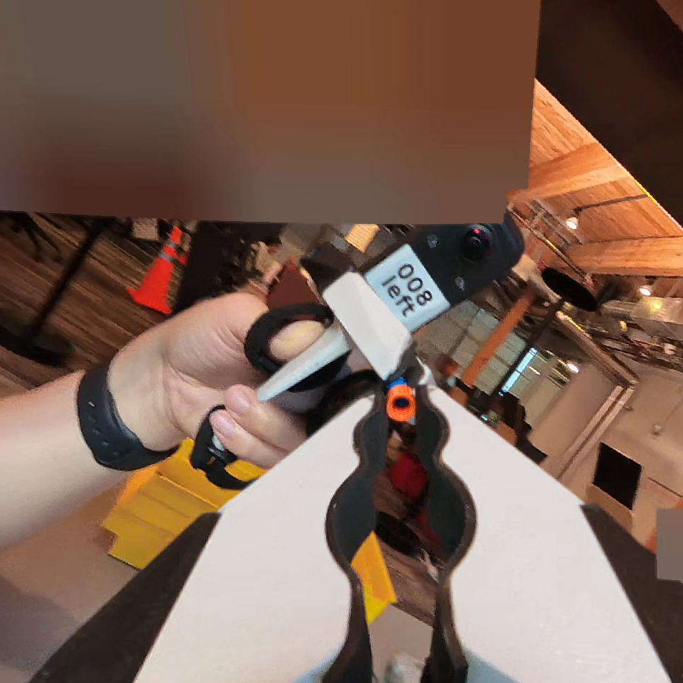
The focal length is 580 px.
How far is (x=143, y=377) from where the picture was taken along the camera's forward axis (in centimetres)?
31.9

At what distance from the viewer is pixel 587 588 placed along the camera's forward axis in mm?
71

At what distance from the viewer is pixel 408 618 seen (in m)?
0.80

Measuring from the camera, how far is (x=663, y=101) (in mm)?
2853

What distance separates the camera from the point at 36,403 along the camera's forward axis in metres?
0.36

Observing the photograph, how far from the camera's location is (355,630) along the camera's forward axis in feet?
0.23

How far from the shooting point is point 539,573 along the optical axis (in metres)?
0.07

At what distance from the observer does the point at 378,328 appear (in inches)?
7.22

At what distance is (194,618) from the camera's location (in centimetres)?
7.3
